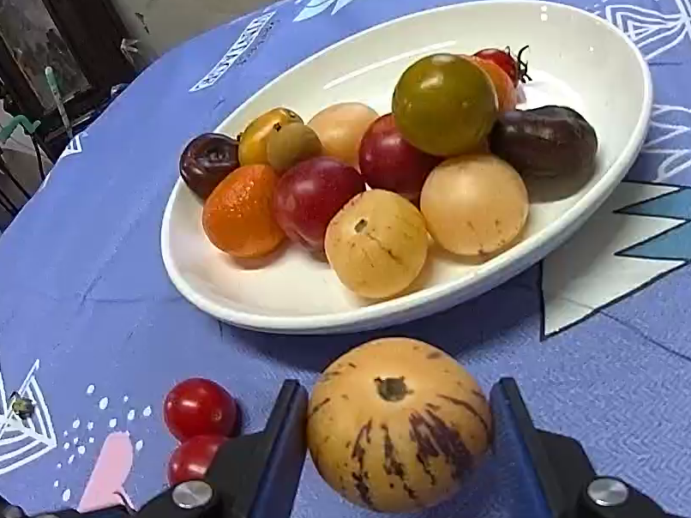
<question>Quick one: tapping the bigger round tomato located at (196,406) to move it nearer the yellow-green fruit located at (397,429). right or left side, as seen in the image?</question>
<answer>left</answer>
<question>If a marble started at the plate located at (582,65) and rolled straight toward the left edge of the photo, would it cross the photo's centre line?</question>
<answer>yes</answer>
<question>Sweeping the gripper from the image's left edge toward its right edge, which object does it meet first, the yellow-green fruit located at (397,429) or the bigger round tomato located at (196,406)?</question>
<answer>the bigger round tomato</answer>
